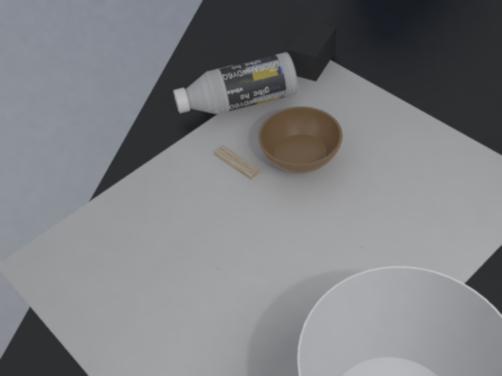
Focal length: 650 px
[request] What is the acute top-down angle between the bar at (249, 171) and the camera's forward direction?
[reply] 41 degrees.
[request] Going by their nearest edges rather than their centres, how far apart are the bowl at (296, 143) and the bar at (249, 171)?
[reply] 0.6 inches.
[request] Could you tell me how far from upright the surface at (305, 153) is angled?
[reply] 90 degrees.
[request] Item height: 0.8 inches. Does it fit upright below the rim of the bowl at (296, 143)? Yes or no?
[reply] Yes.
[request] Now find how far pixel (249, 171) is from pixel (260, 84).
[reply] 4.7 inches.
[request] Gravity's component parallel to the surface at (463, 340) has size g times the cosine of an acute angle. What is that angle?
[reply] 11 degrees.
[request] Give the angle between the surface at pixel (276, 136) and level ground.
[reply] 55 degrees.
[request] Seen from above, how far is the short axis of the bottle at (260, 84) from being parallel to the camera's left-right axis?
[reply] 78 degrees.
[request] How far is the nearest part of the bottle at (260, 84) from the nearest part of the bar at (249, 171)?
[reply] 1.9 inches.
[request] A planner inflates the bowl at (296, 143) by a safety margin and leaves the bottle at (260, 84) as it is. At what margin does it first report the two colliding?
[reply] 1.7 inches.
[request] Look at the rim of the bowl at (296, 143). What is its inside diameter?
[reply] 3.6 inches.
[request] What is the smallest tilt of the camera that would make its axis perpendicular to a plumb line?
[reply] 49 degrees.
